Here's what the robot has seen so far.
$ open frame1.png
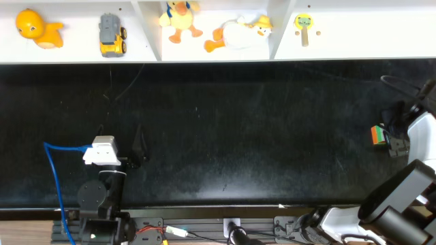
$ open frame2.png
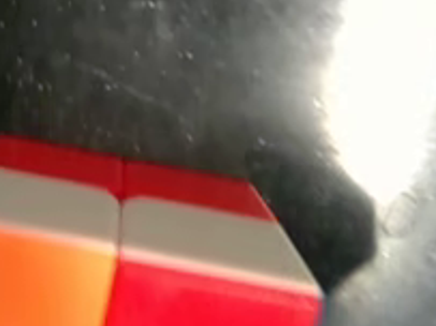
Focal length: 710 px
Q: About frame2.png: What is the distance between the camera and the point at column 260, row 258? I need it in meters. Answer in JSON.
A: {"value_m": 0.094}
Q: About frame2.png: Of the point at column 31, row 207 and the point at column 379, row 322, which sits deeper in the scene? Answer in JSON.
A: {"value": "point at column 379, row 322"}
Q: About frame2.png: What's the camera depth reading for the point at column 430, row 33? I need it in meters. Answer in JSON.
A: {"value_m": 0.135}
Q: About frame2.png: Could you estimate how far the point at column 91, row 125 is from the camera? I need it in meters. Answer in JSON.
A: {"value_m": 0.132}
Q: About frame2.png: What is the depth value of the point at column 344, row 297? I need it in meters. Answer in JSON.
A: {"value_m": 0.144}
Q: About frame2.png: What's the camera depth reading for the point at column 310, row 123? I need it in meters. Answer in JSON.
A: {"value_m": 0.136}
